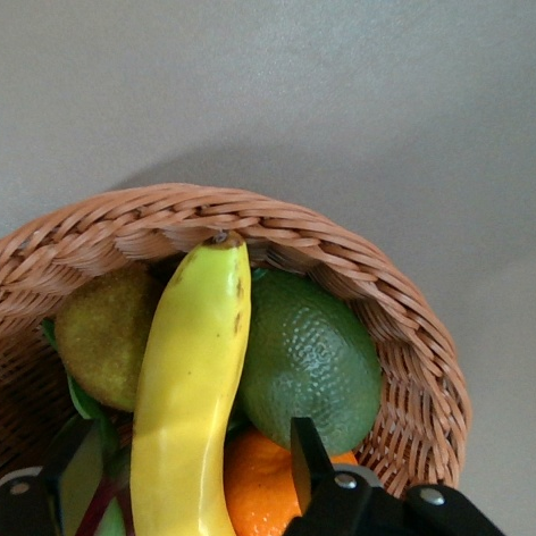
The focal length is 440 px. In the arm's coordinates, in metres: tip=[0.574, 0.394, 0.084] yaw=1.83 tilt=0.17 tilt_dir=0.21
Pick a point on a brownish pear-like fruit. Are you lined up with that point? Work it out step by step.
Brownish pear-like fruit: at (109, 335)
Where the gripper would land: (195, 434)
Error right in the image ≈ -0.037 m
Error up in the image ≈ 0.026 m
Image right, in the arm's axes = (cos(yaw), sin(yaw)) = (cos(1.83), sin(1.83)) = (-0.256, 0.967)
Image up, in the arm's axes = (-sin(yaw), cos(yaw)) = (-0.967, -0.256)
Move = error right × image right + error up × image up = -0.037 × (-0.256, 0.967) + 0.026 × (-0.967, -0.256) = (-0.016, -0.042) m
Target = tip + move = (0.574, 0.394) + (-0.016, -0.042) = (0.558, 0.352) m
Distance to move = √((-0.016)² + (-0.042)²) = 0.045 m
Lined up (within 0.02 m)? 0.045 ≥ 0.02, so no
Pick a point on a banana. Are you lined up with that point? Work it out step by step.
Banana: at (186, 420)
Where the gripper would land: (195, 434)
Error right in the image ≈ -0.003 m
Error up in the image ≈ 0.010 m
Image right, in the arm's axes = (cos(yaw), sin(yaw)) = (cos(1.83), sin(1.83)) = (-0.256, 0.967)
Image up, in the arm's axes = (-sin(yaw), cos(yaw)) = (-0.967, -0.256)
Move = error right × image right + error up × image up = -0.003 × (-0.256, 0.967) + 0.010 × (-0.967, -0.256) = (-0.009, -0.005) m
Target = tip + move = (0.574, 0.394) + (-0.009, -0.005) = (0.565, 0.389) m
Distance to move = √((-0.009)² + (-0.005)²) = 0.010 m
Lined up (within 0.02 m)? 0.010 < 0.02, so yes
